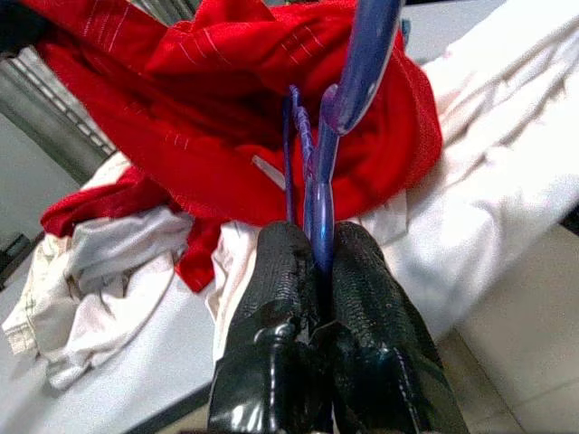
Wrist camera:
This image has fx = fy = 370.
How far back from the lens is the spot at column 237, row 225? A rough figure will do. 32 centimeters
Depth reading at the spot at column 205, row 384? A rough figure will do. 24 centimeters
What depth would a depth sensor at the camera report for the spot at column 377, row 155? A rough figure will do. 21 centimeters
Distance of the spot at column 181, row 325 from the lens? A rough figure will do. 31 centimeters
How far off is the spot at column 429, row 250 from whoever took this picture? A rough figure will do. 20 centimeters
